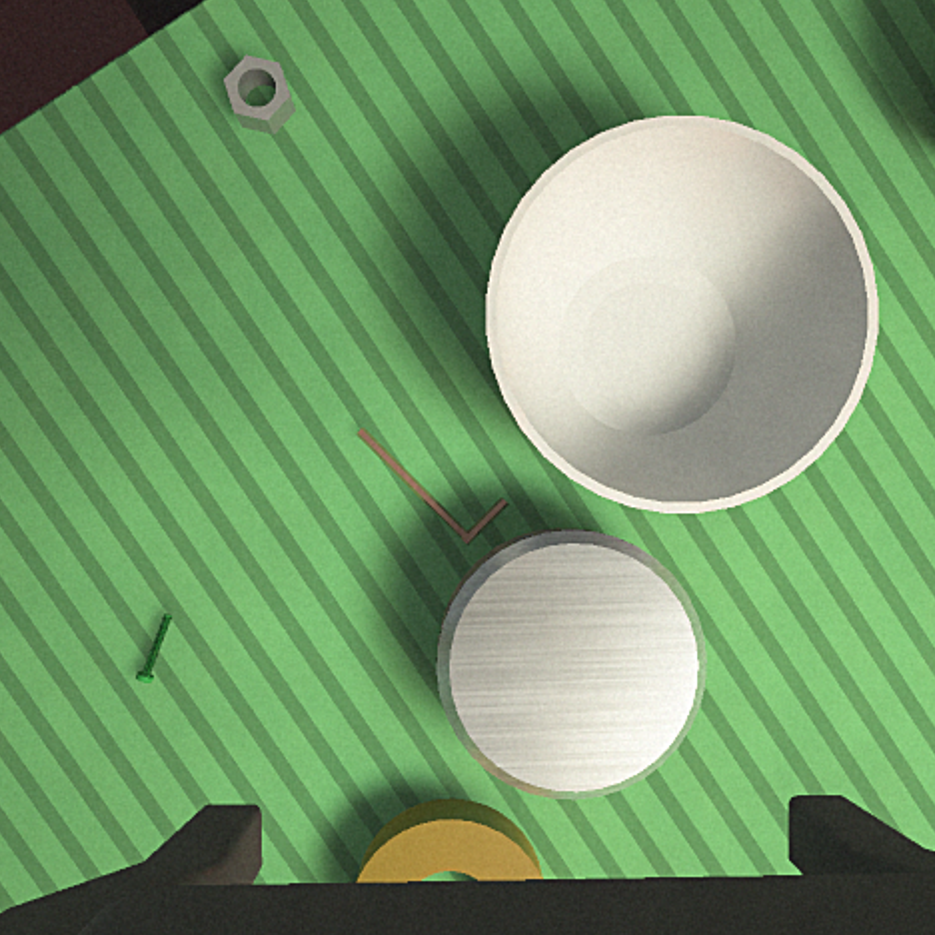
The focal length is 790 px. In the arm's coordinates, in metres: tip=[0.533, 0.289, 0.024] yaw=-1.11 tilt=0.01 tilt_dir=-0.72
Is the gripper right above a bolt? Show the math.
Bolt: at (154, 652)
Going straight down, the gripper lands at: (493, 681)
Gap right in the image ~ -0.114 m
Gap up in the image ~ 0.004 m
Image right, in the arm's axes = (cos(yaw), sin(yaw)) = (cos(-1.11), sin(-1.11)) = (0.445, -0.896)
Image up, in the arm's axes = (-sin(yaw), cos(yaw)) = (0.896, 0.445)
Move = gap right * image right + gap up * image up = -0.114 * (0.445, -0.896) + 0.004 * (0.896, 0.445) = (-0.047, 0.104) m
Goal = tip + move = (0.533, 0.289) + (-0.047, 0.104) = (0.486, 0.393) m
Length of the move = sqrt((-0.047)**2 + 0.104**2) = 0.114 m
Lined up (within 0.02 m)? 0.114 >= 0.02, so no
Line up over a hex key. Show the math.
Hex key: at (428, 496)
Going straight down, the gripper lands at: (493, 681)
Gap right in the image ~ -0.020 m
Gap up in the image ~ 0.058 m
Image right, in the arm's axes = (cos(yaw), sin(yaw)) = (cos(-1.11), sin(-1.11)) = (0.445, -0.896)
Image up, in the arm's axes = (-sin(yaw), cos(yaw)) = (0.896, 0.445)
Move = gap right * image right + gap up * image up = -0.020 * (0.445, -0.896) + 0.058 * (0.896, 0.445) = (0.043, 0.044) m
Goal = tip + move = (0.533, 0.289) + (0.043, 0.044) = (0.576, 0.333) m
Length of the move = sqrt(0.043**2 + 0.044**2) = 0.062 m
Lined up before the move (within 0.02 m)? 0.062 >= 0.02, so no
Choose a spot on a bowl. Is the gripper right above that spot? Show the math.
Bowl: at (682, 314)
Going straight down, the gripper lands at: (493, 681)
Gap right in the image ~ 0.068 m
Gap up in the image ~ 0.120 m
Image right, in the arm's axes = (cos(yaw), sin(yaw)) = (cos(-1.11), sin(-1.11)) = (0.445, -0.896)
Image up, in the arm's axes = (-sin(yaw), cos(yaw)) = (0.896, 0.445)
Move = gap right * image right + gap up * image up = 0.068 * (0.445, -0.896) + 0.120 * (0.896, 0.445) = (0.138, -0.008) m
Goal = tip + move = (0.533, 0.289) + (0.138, -0.008) = (0.671, 0.281) m
Length of the move = sqrt(0.138**2 + (-0.008)**2) = 0.138 m
Lined up (within 0.02 m)? 0.138 >= 0.02, so no
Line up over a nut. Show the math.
Nut: at (248, 80)
Going straight down, the gripper lands at: (493, 681)
Gap right in the image ~ -0.080 m
Gap up in the image ~ 0.197 m
Image right, in the arm's axes = (cos(yaw), sin(yaw)) = (cos(-1.11), sin(-1.11)) = (0.445, -0.896)
Image up, in the arm's axes = (-sin(yaw), cos(yaw)) = (0.896, 0.445)
Move = gap right * image right + gap up * image up = -0.080 * (0.445, -0.896) + 0.197 * (0.896, 0.445) = (0.141, 0.159) m
Goal = tip + move = (0.533, 0.289) + (0.141, 0.159) = (0.674, 0.448) m
Length of the move = sqrt(0.141**2 + 0.159**2) = 0.213 m
Lined up before the move (within 0.02 m)? 0.213 >= 0.02, so no
